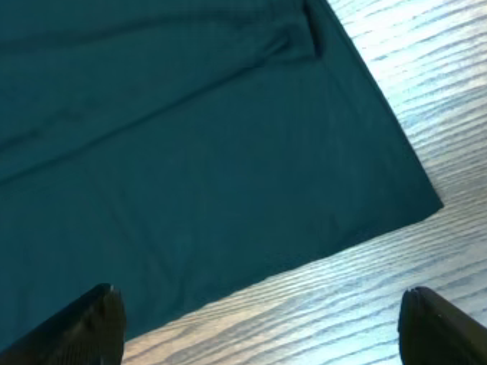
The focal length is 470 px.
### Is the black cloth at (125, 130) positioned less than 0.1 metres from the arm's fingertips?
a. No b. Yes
a

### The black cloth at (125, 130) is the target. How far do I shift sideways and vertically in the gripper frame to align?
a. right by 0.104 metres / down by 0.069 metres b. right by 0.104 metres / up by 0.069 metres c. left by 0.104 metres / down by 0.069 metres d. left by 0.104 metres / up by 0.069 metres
c

